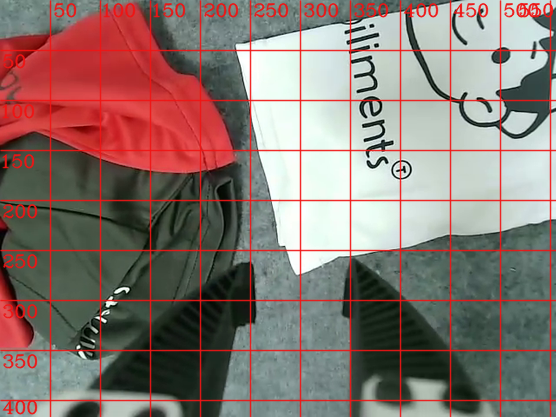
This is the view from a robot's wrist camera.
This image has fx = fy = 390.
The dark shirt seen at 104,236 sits 236 mm from the camera.
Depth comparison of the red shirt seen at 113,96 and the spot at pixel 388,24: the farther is the spot at pixel 388,24.
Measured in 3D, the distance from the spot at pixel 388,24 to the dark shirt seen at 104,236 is 215 mm.
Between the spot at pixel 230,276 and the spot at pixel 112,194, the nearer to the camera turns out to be the spot at pixel 230,276.
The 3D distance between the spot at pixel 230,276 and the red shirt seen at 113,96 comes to 136 mm.
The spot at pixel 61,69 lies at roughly 216 mm from the camera.
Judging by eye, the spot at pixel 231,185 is 244 mm from the camera.
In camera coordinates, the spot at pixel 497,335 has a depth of 256 mm.
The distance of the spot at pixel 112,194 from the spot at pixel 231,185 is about 71 mm.
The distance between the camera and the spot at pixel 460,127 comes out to 244 mm.
